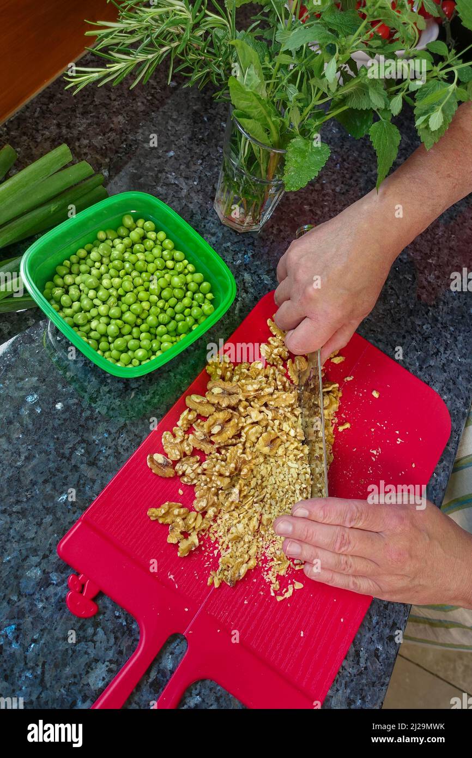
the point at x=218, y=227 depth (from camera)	31.8in
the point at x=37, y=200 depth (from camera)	28.8in
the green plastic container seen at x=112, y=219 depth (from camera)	29.5in
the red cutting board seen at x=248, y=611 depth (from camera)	27.8in
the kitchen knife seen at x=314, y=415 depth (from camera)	29.4in
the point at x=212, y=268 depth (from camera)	29.9in
